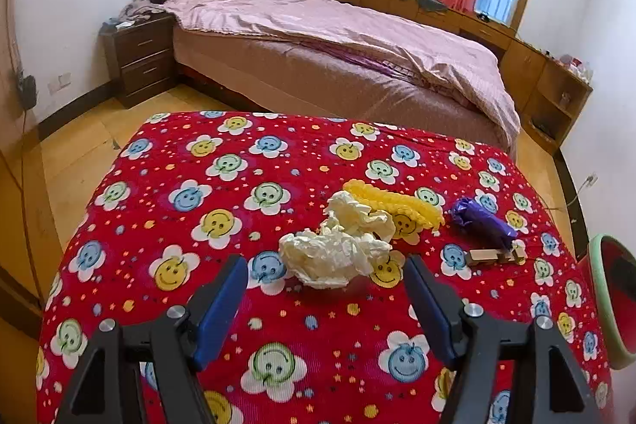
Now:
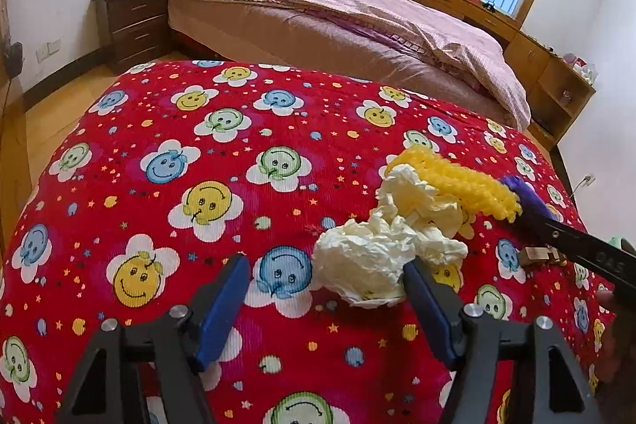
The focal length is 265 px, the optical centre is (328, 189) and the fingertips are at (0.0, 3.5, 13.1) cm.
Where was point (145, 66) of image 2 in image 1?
[161, 116]
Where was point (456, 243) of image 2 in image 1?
[379, 243]
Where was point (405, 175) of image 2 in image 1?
[341, 198]
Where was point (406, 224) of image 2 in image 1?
[343, 230]
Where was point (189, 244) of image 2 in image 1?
[206, 250]
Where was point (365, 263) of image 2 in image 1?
[309, 253]
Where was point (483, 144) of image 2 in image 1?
[445, 164]
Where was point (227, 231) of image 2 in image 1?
[231, 242]
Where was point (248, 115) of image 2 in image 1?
[245, 159]
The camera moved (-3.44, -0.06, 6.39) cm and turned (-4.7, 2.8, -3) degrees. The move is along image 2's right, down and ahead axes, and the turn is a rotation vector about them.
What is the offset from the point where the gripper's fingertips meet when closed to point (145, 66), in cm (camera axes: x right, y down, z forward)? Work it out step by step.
Same point in image 1: (161, 116)
Lens distortion: too large to triangulate
Depth: about 21.0 cm
Right of the camera: about -19.7 cm
Down from the camera: about -13.1 cm
From the fingertips = (right, down, depth) - fingertips = (-19.7, -13.1, 21.0) - (0.0, 3.5, 13.1) = (-19.7, -16.6, 7.9) cm
Between the fingers? no
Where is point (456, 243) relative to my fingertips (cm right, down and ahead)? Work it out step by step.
Same point in image 1: (379, 243)
Lens distortion: too large to triangulate
Depth: about 11.3 cm
Right of the camera: about 6.0 cm
Down from the camera: about 2.6 cm
From the fingertips = (right, down, depth) - fingertips = (6.0, 2.6, 11.3) - (0.0, 3.5, 13.1) = (6.0, -0.9, -1.8) cm
Between the fingers? no
